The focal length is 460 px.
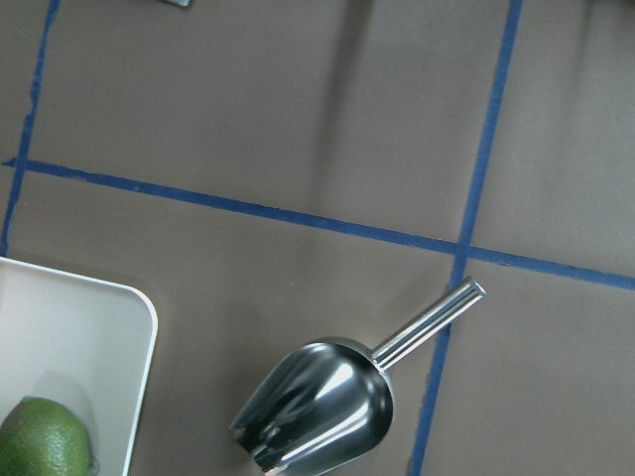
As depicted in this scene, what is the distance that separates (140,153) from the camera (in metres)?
0.412

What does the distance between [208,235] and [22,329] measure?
7.66 inches

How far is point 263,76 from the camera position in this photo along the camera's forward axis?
1.315 feet

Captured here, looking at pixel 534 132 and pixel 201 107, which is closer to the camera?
pixel 534 132

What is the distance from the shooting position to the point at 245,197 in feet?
1.320

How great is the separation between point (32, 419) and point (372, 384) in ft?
0.902

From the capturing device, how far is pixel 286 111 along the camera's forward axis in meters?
0.399

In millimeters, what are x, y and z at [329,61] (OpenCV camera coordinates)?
(10, -151, 395)

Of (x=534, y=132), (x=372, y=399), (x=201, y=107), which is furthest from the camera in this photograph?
(x=201, y=107)

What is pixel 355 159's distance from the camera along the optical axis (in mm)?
393

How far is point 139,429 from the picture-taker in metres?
0.410

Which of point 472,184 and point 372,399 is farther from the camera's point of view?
point 472,184

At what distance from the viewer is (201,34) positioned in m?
0.406

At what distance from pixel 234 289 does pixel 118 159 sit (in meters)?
0.158

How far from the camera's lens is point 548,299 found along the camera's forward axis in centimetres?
37.8

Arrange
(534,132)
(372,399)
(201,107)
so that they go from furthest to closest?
1. (201,107)
2. (534,132)
3. (372,399)

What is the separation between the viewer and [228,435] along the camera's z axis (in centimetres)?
40.3

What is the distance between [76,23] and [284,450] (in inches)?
16.52

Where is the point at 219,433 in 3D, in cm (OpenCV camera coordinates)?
(-8.7, 17.4, 40.4)

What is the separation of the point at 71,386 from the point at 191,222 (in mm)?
185

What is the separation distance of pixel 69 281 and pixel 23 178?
0.105 meters

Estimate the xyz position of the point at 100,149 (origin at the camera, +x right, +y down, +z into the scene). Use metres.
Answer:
(-0.197, -0.079, 0.415)
